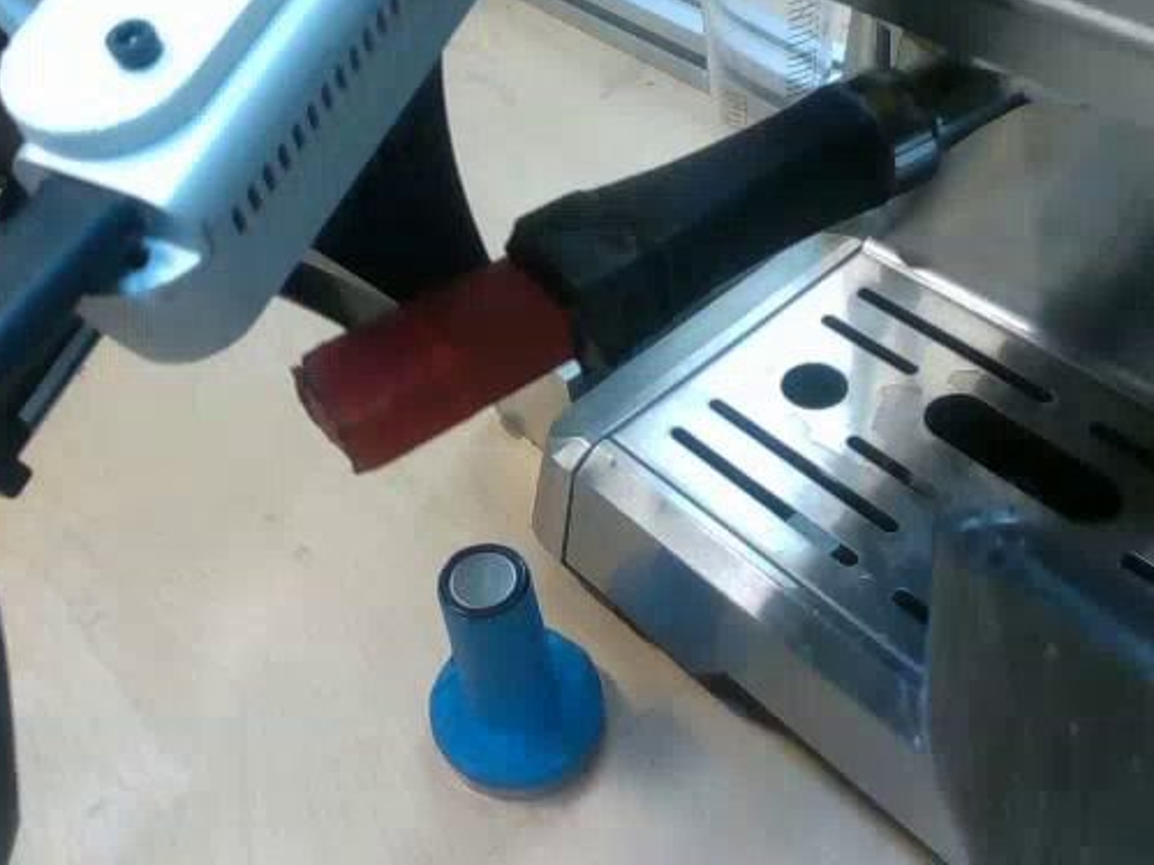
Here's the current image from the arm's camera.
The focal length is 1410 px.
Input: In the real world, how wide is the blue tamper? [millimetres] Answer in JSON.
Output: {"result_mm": 45}
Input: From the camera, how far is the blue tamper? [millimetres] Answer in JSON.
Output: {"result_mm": 382}
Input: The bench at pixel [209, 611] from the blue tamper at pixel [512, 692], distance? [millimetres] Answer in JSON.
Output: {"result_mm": 126}
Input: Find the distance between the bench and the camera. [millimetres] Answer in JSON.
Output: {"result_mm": 465}
